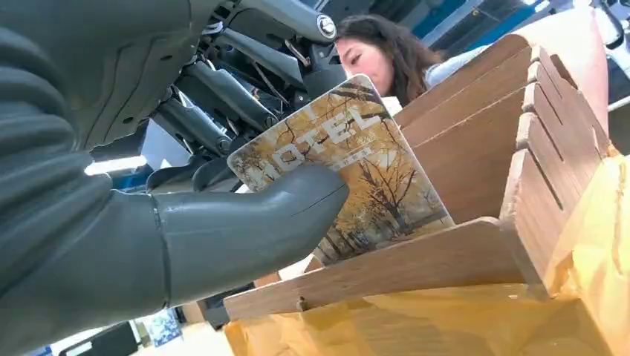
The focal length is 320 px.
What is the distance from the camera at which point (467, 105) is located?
0.180m

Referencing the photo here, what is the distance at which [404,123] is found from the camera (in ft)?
0.682

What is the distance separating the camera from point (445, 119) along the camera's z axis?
190 millimetres

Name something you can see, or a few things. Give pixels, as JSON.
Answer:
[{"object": "card", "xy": [349, 167]}]

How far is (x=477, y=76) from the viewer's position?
177 millimetres

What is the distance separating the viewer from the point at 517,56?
0.162 m

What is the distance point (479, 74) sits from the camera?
0.577 feet

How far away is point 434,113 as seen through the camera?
0.636 ft
